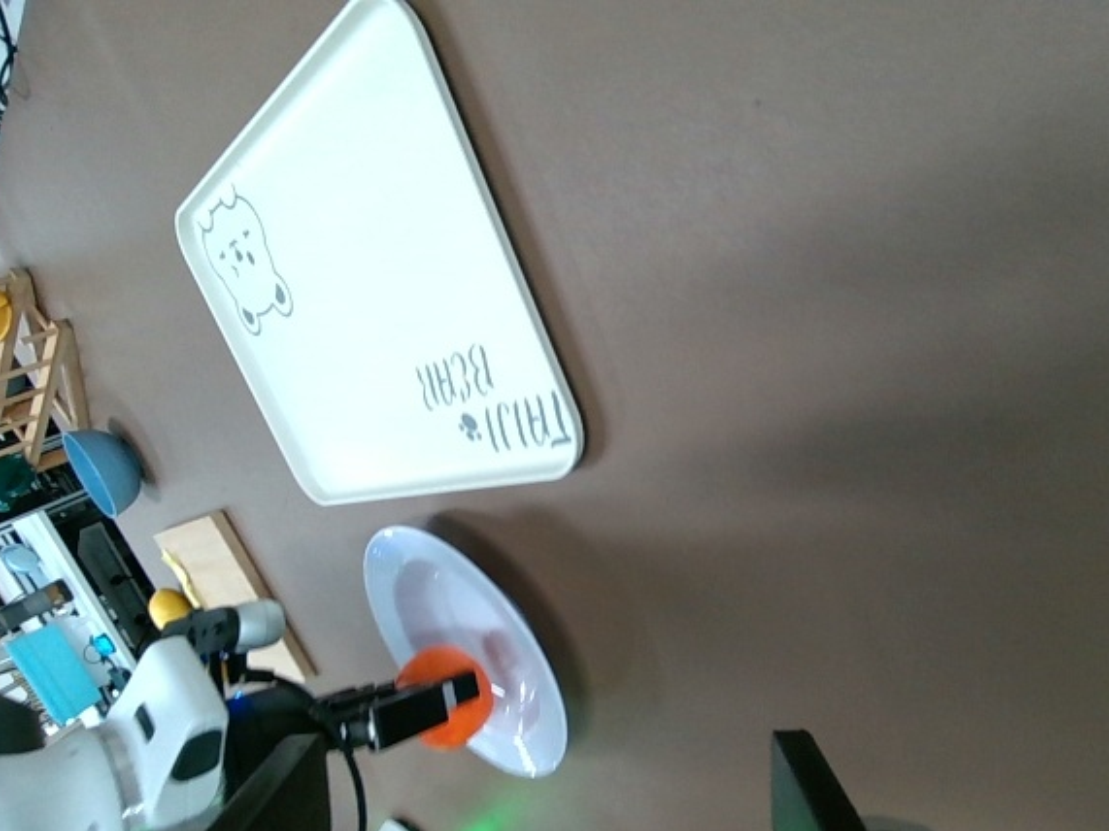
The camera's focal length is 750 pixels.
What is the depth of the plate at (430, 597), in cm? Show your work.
Physical span ≈ 21.3 cm
Edge pixels: (373, 538), (562, 758)
Apparent span = √((562 - 373)² + (758 - 538)²) = 290 px
Depth = focal length · physical span / apparent span = 750 · 21.3 / 290 = 55.1 cm
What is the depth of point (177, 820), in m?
0.412
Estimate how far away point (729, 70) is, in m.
0.280
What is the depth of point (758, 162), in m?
0.288
